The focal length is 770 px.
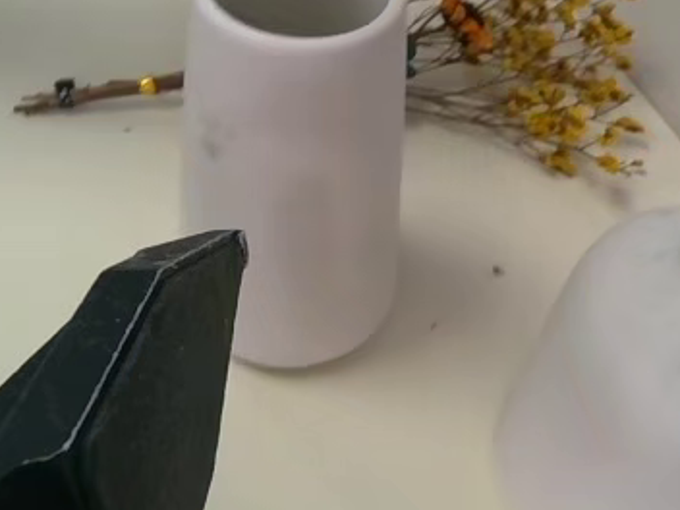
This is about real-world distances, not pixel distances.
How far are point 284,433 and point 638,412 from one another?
0.422 feet

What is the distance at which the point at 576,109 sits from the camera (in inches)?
14.57

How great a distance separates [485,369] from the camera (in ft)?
0.97

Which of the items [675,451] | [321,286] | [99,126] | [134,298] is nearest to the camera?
[134,298]

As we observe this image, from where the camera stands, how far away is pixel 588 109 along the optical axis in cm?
38.1

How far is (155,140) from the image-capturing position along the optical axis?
1.143ft

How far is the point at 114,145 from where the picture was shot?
13.55 inches

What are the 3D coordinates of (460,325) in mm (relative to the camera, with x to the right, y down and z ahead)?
(48, 28, 305)

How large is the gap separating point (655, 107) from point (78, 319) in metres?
0.39

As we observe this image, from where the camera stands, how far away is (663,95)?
0.40 m

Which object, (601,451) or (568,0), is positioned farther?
(568,0)

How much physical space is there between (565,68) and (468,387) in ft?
0.57

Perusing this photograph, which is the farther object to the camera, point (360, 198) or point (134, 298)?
point (360, 198)

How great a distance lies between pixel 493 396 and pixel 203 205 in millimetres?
130

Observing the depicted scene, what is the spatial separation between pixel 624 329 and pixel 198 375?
0.424 feet

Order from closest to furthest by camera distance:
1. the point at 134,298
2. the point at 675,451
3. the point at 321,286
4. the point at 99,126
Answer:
the point at 134,298
the point at 675,451
the point at 321,286
the point at 99,126

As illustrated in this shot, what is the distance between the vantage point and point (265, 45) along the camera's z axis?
0.19 m

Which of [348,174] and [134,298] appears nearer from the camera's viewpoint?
[134,298]

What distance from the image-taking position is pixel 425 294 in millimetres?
311

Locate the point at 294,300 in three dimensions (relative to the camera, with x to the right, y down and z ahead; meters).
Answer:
(-0.014, 0.014, 0.255)

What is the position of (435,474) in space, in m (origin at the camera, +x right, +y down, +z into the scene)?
(0.033, 0.075, 0.270)

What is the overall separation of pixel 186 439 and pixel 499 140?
1.019 ft

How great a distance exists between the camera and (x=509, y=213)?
342 mm
